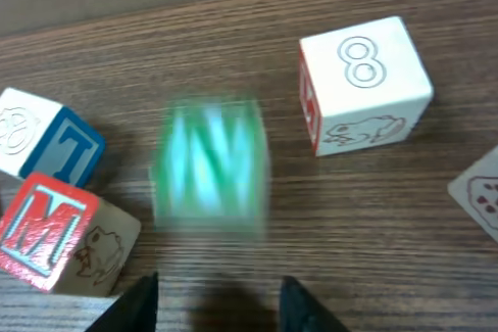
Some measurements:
> Is the cube at (365, 85) positioned to the left or right of the gripper in this frame?
Right.
> How much more must the gripper move forward for its fingers to be level with the cube at (365, 85) (millimetres)?
Approx. 24 mm.
> From the camera's perspective on the wrist, up or down to point at the cube at (365, 85)?
Up.
